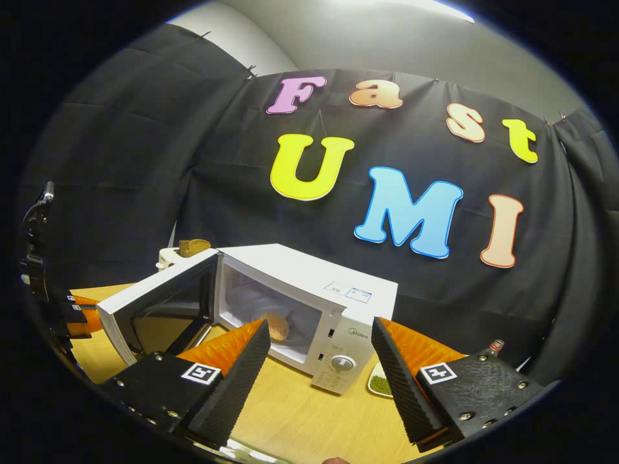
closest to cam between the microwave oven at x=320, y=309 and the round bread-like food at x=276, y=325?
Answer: The microwave oven is nearer the lens.
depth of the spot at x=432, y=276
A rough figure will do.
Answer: Maybe 59 cm.
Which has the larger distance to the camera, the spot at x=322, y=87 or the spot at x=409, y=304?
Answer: The spot at x=322, y=87 is further.
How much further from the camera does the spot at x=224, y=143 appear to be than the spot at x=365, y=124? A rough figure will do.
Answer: It's 23 cm farther away.
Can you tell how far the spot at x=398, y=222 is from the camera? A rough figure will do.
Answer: Around 65 cm.
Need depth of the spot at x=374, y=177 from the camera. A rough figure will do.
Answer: Depth: 69 cm.
